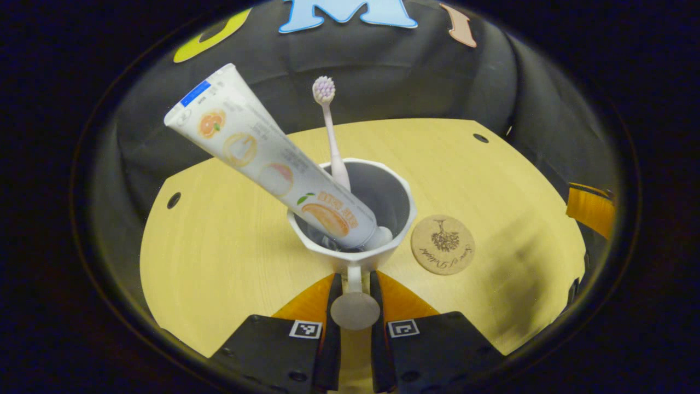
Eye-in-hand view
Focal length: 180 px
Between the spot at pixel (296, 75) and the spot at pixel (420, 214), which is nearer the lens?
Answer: The spot at pixel (420, 214)
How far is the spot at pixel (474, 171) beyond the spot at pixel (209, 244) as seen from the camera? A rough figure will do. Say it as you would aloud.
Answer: Eight centimetres
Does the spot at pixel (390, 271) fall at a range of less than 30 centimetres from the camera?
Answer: Yes
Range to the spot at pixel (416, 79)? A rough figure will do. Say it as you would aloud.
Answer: Thirty-four centimetres
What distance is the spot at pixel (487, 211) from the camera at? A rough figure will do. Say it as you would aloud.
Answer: Twenty-one centimetres
